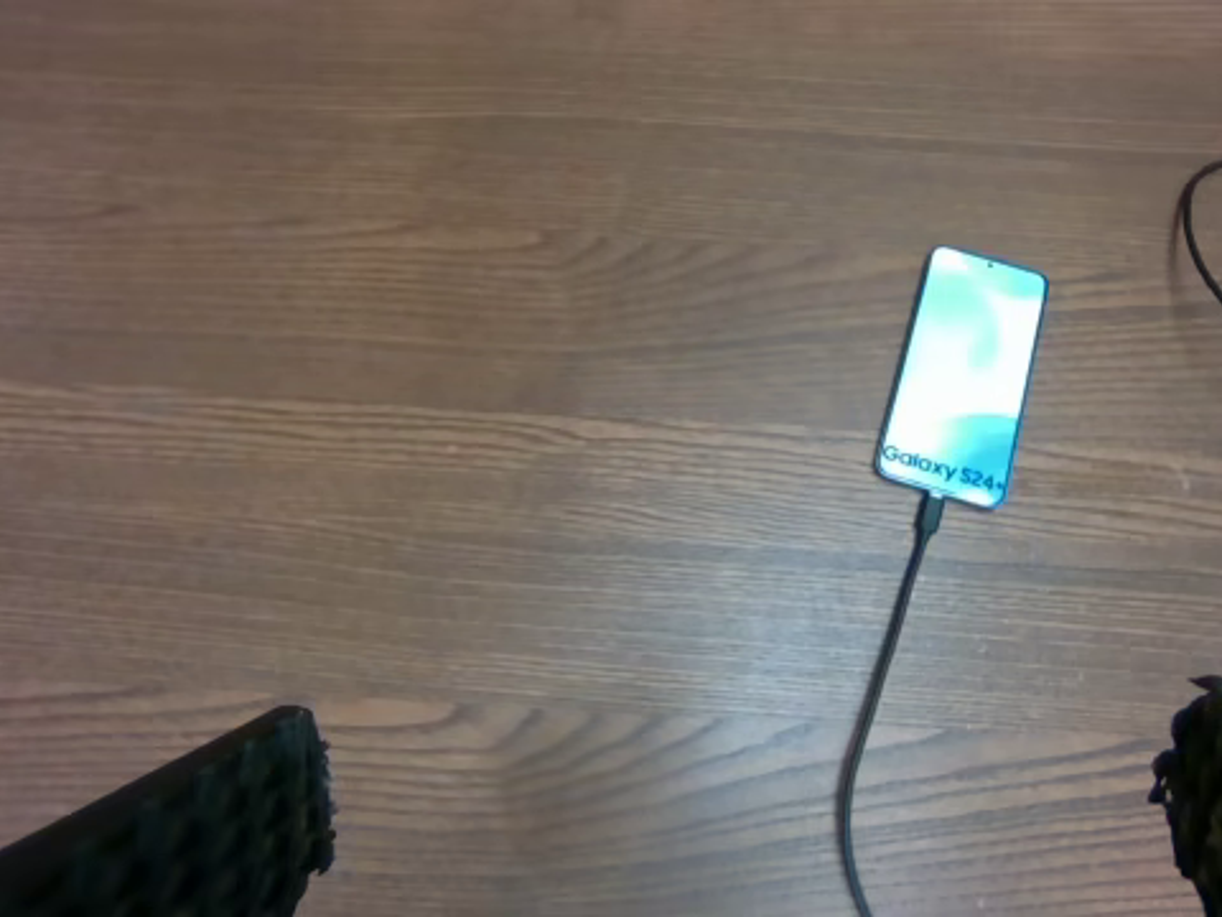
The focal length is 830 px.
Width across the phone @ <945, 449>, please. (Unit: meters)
0.073 m
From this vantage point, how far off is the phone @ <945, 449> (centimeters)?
47.4 cm
